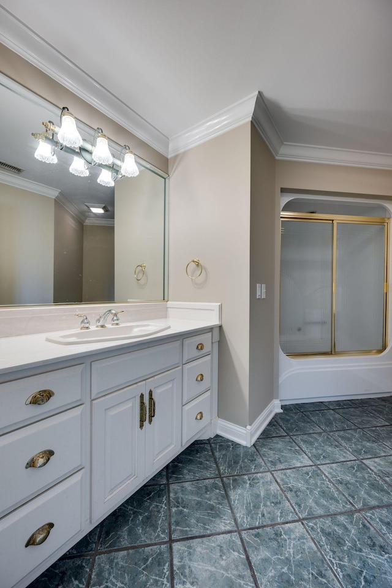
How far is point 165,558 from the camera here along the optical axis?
93 centimetres

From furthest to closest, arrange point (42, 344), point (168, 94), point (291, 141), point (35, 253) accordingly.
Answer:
point (291, 141) → point (168, 94) → point (35, 253) → point (42, 344)

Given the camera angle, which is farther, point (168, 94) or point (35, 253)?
point (168, 94)

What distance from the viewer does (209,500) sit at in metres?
1.20

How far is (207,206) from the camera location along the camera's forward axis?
5.90 feet

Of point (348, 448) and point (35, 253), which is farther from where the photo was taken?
point (348, 448)

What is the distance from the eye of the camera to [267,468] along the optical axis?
1418 millimetres

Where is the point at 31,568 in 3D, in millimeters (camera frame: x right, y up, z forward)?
(-523, -871, 750)

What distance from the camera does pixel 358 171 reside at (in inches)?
88.3

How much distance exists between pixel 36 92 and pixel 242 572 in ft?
7.76

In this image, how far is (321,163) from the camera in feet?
7.13

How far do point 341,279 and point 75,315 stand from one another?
269 cm

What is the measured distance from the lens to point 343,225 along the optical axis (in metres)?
2.58

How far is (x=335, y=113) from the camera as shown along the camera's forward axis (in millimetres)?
1694

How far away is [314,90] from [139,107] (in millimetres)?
1154

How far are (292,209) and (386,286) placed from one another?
131 cm

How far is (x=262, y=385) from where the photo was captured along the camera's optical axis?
1881 millimetres

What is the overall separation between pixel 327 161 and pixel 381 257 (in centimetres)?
124

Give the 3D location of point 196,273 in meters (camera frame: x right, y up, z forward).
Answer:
(0.00, 0.16, 1.86)

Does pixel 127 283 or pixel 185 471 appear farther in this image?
pixel 127 283

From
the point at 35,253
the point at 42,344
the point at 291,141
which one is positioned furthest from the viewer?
the point at 291,141

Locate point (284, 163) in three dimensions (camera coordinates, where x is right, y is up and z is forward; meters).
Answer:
(0.79, 1.16, 2.09)

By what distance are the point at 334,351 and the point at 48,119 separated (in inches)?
123
